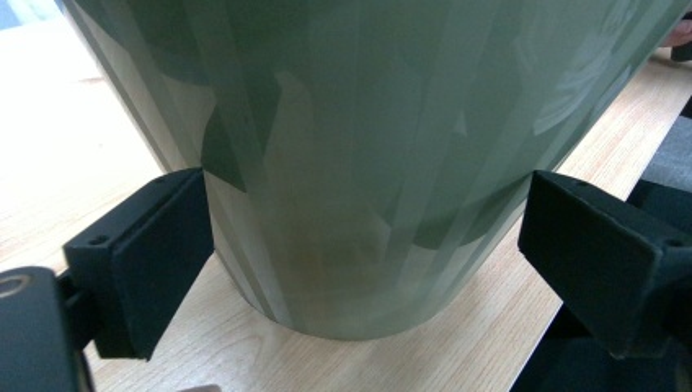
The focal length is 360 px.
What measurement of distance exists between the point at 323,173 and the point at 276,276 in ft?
0.204

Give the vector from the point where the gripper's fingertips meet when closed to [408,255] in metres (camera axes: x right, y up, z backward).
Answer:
(0.017, -0.025, -0.014)

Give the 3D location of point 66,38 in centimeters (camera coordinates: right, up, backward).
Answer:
(-31.7, 17.9, -39.8)

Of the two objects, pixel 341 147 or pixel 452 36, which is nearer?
pixel 452 36

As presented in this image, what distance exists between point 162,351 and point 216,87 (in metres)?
0.151

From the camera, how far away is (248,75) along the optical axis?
73 mm

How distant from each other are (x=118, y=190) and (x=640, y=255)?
0.906ft

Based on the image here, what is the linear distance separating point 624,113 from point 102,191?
1.433 feet

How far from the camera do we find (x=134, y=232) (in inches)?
2.61

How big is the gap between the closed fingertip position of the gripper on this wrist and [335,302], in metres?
0.061

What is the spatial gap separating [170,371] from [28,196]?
17.0 cm

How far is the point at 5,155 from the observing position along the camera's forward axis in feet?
0.864

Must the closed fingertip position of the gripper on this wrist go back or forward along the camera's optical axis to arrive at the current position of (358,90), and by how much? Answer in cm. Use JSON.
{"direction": "back", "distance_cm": 3.5}

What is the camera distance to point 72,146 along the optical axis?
0.273 meters

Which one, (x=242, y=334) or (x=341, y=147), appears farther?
(x=242, y=334)

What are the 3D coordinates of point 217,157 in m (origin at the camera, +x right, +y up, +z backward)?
(-0.030, 0.009, -0.083)

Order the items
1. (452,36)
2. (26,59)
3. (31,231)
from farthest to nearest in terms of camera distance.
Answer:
(26,59) → (31,231) → (452,36)

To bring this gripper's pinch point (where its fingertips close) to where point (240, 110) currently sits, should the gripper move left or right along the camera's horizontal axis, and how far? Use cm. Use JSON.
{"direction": "left", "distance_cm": 2.9}

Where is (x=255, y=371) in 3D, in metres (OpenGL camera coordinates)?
(-0.043, -0.083, -0.167)

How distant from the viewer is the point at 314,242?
11.3 centimetres

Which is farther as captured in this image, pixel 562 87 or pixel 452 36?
pixel 562 87

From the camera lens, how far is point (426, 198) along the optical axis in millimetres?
100

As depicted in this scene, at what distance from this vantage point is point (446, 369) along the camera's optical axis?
170 mm

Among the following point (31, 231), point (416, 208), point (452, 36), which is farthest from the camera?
point (31, 231)

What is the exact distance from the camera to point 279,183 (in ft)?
0.313

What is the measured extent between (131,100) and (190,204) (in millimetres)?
30

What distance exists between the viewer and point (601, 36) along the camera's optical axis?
0.242ft
